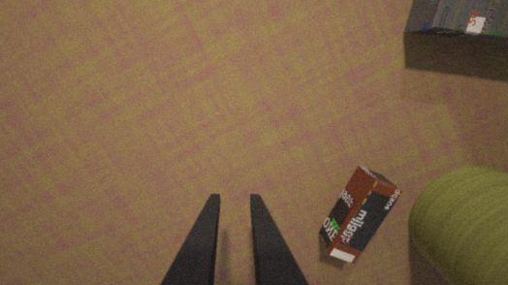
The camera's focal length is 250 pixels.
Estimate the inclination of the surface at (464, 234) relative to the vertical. roughly 1°
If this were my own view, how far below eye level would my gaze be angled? roughly 70°
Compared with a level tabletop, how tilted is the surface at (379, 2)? roughly 0°
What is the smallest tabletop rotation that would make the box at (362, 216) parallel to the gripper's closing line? roughly 67°
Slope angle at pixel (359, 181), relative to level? roughly 90°
